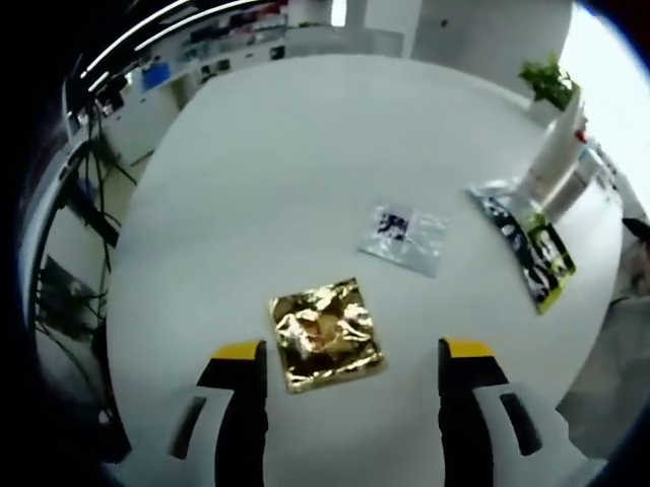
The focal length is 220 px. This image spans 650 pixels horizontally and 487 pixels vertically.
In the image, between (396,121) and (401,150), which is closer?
(401,150)

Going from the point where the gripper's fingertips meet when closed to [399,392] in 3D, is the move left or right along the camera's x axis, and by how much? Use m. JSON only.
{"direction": "right", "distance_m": 0.036}

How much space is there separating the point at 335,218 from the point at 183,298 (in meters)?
0.144

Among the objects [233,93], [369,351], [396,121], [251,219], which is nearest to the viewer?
[369,351]

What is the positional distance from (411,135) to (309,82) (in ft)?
0.971

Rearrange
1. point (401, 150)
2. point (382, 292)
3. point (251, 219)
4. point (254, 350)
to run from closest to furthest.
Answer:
point (254, 350) < point (382, 292) < point (251, 219) < point (401, 150)

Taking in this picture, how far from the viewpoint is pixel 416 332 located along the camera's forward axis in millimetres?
132

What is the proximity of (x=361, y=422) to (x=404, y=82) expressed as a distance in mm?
623

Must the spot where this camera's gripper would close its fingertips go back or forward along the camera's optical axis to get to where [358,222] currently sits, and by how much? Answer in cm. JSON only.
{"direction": "forward", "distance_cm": 4.9}

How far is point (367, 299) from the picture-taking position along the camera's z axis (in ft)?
0.468

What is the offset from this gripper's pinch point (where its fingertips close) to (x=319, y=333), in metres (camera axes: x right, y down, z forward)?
(-0.014, 0.003, 0.006)

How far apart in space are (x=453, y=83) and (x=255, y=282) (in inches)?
31.73

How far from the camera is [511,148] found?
0.285 metres

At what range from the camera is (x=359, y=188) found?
0.193 metres

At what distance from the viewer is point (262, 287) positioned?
14.3 centimetres

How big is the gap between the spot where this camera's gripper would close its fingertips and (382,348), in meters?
0.029

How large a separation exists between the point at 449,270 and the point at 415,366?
7.8cm

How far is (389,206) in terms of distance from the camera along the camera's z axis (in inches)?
7.24

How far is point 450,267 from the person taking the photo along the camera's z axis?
0.515 feet

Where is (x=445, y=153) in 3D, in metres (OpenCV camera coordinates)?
(0.128, -0.123, 0.237)

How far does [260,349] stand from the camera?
0.093 meters

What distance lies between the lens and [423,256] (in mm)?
161

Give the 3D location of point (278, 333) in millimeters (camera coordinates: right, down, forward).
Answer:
(-43, 54, 128)

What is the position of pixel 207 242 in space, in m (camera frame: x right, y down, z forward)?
(-0.119, -0.006, 0.159)

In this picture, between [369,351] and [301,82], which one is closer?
[369,351]

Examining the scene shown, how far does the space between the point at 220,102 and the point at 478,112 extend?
1.935 feet
